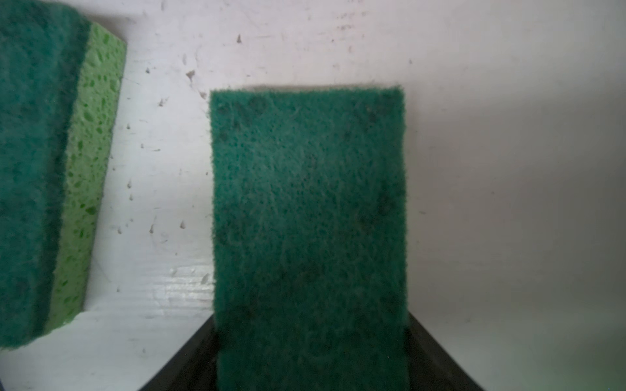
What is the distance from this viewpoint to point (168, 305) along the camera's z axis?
0.317 ft

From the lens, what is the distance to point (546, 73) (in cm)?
9.5

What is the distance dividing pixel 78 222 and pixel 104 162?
25 mm

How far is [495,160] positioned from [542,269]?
0.050 meters

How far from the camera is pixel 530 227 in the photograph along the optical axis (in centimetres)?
9.6

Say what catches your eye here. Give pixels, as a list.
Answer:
- flat dark-green scouring sponge (308, 203)

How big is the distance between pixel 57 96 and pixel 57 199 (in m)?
0.034

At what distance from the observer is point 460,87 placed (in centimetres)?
9.5

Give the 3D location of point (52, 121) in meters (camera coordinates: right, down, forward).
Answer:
(-0.089, -0.023, 0.075)

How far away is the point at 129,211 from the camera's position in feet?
0.314

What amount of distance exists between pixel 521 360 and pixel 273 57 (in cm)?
16.5

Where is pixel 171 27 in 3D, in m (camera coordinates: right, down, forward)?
(-0.060, -0.066, 0.094)

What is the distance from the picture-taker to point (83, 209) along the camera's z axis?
0.089 m

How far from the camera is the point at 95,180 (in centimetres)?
9.1

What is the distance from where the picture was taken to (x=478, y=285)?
9.7 centimetres
